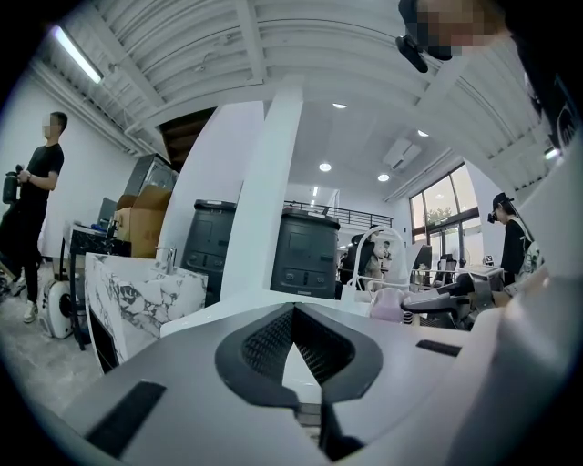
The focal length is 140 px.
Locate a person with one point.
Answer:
[37, 199]

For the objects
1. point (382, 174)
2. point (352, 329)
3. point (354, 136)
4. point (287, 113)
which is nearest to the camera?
point (352, 329)

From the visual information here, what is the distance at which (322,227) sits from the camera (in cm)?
104.9

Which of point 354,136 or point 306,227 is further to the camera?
point 354,136

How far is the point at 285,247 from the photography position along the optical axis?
968 mm

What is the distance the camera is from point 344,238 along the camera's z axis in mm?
5811

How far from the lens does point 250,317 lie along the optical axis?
8.0 cm

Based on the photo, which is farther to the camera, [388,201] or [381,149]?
[388,201]

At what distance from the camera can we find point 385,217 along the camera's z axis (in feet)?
19.86

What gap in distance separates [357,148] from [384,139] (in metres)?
1.09

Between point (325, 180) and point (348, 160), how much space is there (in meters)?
1.45

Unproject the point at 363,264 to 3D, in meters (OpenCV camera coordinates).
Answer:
(0.869, 0.366, 1.515)

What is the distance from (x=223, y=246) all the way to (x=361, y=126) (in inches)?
215.69

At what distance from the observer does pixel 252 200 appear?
71.5cm

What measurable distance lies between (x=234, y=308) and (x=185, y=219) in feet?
3.69

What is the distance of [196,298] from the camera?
555mm

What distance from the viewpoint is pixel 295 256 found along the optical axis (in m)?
0.96

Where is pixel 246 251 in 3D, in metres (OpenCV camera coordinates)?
(-0.226, 0.089, 0.666)

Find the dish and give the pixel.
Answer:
(388, 304)
